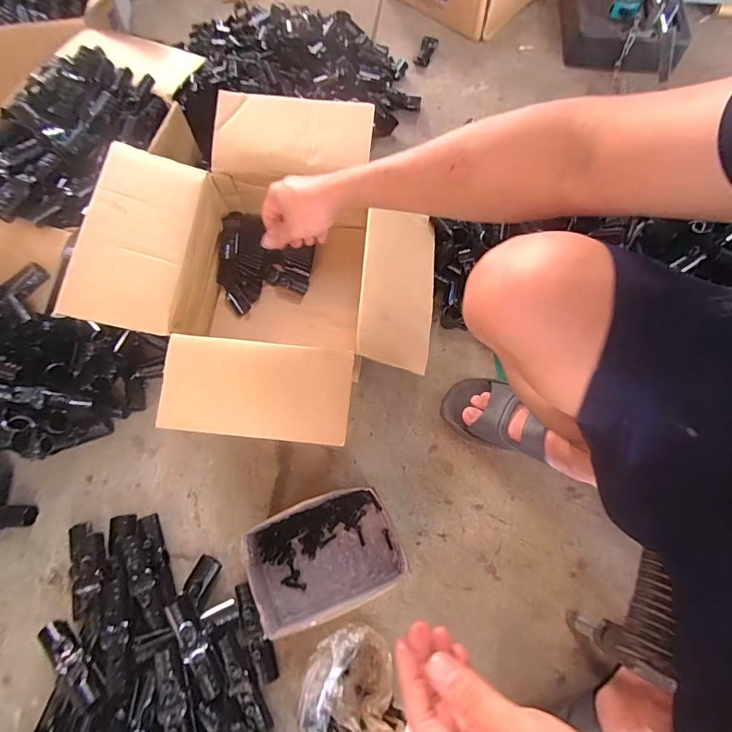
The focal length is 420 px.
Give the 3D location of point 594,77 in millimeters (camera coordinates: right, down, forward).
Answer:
(531, -670, 975)

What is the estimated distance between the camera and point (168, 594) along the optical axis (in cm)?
59.3

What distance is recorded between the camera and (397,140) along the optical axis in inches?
35.42

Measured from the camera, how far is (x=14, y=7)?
0.935 meters

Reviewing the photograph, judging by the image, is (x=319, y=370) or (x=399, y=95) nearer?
(x=319, y=370)

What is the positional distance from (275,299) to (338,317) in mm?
122

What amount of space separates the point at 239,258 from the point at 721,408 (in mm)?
706

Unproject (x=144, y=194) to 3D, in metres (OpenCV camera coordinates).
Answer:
(-0.347, -0.268, 0.658)

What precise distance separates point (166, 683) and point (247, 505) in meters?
0.233

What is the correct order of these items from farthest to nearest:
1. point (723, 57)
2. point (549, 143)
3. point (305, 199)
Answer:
point (723, 57) > point (305, 199) > point (549, 143)

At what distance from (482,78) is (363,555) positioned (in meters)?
1.023

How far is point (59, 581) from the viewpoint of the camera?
0.635 meters

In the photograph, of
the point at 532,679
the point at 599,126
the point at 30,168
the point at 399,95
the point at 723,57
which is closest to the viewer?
the point at 599,126

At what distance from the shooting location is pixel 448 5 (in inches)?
38.60

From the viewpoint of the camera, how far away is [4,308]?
649mm

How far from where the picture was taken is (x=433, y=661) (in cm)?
28.6

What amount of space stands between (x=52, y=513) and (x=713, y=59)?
1.778 meters

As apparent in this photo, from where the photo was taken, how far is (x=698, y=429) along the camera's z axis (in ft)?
1.108

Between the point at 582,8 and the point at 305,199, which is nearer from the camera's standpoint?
the point at 305,199

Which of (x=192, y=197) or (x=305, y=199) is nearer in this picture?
(x=305, y=199)

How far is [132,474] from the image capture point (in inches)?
26.97

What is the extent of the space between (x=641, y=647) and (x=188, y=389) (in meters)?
0.611

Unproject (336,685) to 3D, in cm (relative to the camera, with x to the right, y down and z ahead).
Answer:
(-4.0, 43.0, 56.5)
